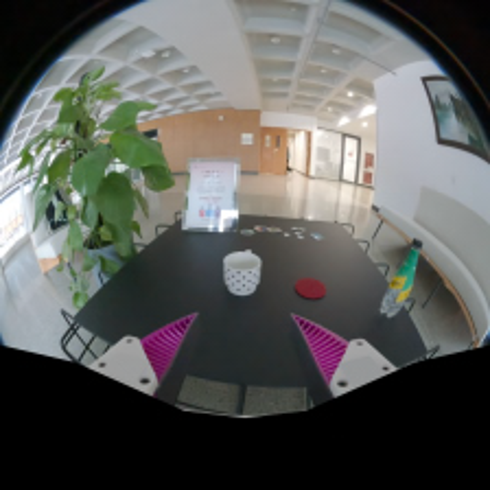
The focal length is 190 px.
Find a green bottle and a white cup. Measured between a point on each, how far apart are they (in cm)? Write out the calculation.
Green bottle: pixel (401, 278), depth ≈ 32.3 cm
White cup: pixel (241, 272), depth ≈ 42.7 cm
Difference in the image plane ≈ 36.9 cm
Depth difference = 42.7 - 32.3 = 10.4 cm
Total distance = sqrt(difference in the image plane^2 + depth difference^2) = sqrt(36.9^2 + 10.4^2) = 38.3 cm
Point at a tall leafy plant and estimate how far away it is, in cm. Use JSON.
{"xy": [92, 176], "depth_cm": 37.2}
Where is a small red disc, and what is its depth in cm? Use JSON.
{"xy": [309, 287], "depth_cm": 48.9}
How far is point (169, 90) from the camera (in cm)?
378.4
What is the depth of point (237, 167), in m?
0.790
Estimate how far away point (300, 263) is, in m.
0.613
